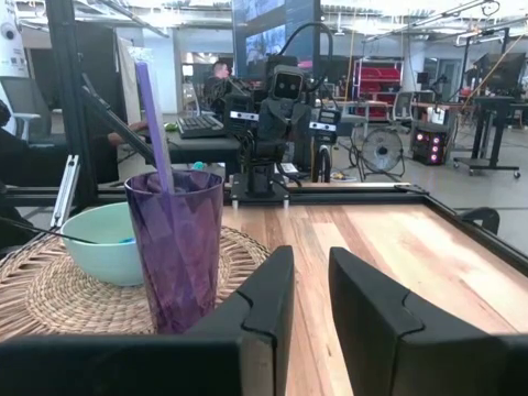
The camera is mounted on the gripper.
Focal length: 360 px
**Question:** The gripper must shift which way to line up with the bowl at pixel (107, 259), left or right?
A. left B. right
**Answer:** A

**Question:** Compute the displacement from the fingertips to the thin purple stick at pixel (156, 127) in the end-effector frame.
A. right by 100 mm, up by 14 mm, forward by 168 mm B. left by 100 mm, up by 14 mm, forward by 168 mm
**Answer:** B

**Question:** Say whether the cup at pixel (175, 219) is left of the gripper.
A. Yes B. No
**Answer:** A

**Question:** From where this photo was taken, how far away is the bowl at pixel (107, 259)?
A. 216 mm B. 394 mm C. 119 mm
**Answer:** B

**Question:** Is the gripper going to be short of the cup at pixel (175, 219) even after moving 100 mm in the direction it points?
A. No B. Yes
**Answer:** B

